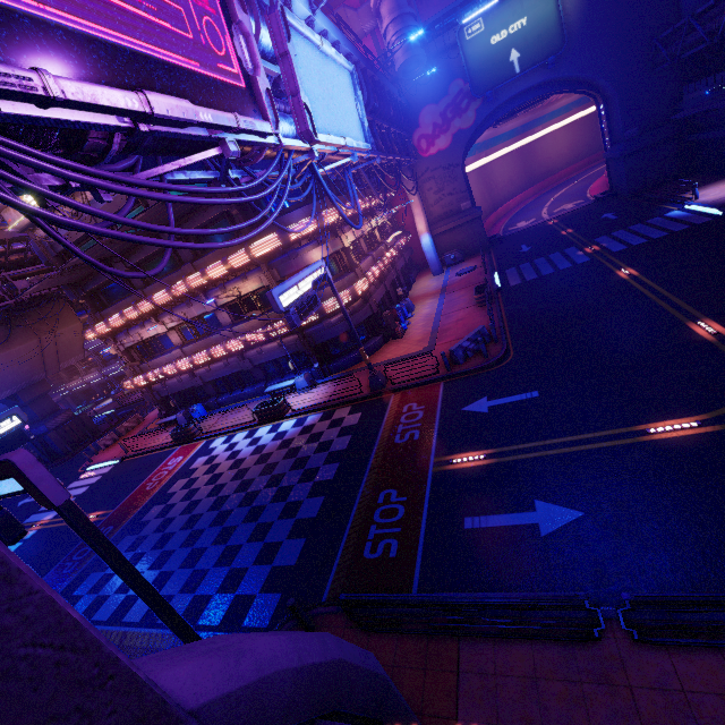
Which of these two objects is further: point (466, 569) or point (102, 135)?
point (466, 569)

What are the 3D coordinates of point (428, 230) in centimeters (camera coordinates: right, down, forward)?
(656, -1307, 3591)

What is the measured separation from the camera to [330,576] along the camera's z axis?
1037cm

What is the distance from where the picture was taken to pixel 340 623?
28.8 ft

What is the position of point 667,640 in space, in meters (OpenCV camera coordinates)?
(5.08, 4.63, 6.04)

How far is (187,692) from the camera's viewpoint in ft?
8.44

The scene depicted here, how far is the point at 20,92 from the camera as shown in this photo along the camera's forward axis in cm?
357

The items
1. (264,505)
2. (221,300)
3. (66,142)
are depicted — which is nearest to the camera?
(66,142)

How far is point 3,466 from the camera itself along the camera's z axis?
5.35 metres

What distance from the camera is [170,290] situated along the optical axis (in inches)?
921

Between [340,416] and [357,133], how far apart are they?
1288cm

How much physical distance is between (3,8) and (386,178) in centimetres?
4003

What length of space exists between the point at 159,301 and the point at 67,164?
69.9ft

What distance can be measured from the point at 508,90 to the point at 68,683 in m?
42.1

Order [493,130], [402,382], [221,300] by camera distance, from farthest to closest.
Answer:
1. [493,130]
2. [221,300]
3. [402,382]

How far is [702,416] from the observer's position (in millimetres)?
9828

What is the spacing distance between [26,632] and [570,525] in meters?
9.97

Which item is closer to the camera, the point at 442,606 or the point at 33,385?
the point at 442,606

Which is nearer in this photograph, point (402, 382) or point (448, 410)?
point (448, 410)

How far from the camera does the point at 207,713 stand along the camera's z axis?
2.57m

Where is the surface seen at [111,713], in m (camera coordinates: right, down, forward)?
(-1.37, 1.92, 1.98)

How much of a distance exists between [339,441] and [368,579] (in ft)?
24.4

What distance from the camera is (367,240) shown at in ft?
98.8
